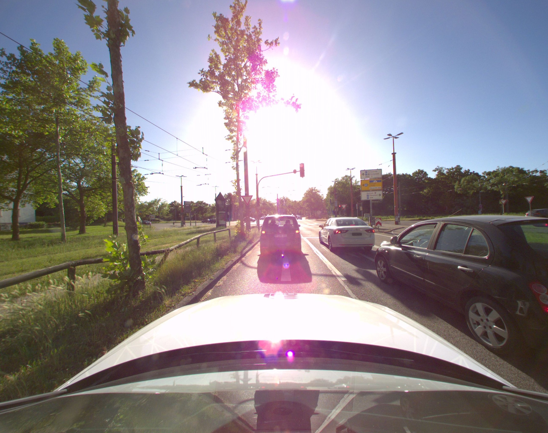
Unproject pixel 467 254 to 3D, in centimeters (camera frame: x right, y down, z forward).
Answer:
(249, 51, 269)

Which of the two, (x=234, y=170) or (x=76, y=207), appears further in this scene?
(x=76, y=207)

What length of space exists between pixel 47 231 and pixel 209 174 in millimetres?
30396

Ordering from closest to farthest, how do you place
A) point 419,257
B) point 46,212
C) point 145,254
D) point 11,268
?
1. point 419,257
2. point 145,254
3. point 11,268
4. point 46,212

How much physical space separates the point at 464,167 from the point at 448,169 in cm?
354

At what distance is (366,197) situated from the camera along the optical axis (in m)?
22.2

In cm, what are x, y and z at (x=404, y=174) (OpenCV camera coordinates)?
(3903, -1228, 6328)

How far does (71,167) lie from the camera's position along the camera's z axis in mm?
23561

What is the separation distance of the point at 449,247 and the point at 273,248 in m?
5.89

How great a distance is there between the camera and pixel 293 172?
1719 centimetres

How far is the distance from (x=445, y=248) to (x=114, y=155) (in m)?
5.92

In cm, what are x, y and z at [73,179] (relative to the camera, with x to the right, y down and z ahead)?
(-2302, -398, 2314)

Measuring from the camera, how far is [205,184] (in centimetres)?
2200

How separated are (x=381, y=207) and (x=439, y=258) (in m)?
74.8

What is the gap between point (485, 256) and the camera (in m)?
2.46

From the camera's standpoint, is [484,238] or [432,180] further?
[432,180]

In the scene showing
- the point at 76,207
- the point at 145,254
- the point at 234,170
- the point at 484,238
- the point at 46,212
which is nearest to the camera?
the point at 484,238

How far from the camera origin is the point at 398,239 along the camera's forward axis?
4263 mm

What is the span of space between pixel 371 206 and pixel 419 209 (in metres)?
14.0

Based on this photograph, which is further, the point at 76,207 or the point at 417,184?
the point at 417,184

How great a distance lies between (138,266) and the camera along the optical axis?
3.69 meters

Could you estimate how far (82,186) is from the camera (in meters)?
28.4

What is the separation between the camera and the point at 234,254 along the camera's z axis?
7731mm
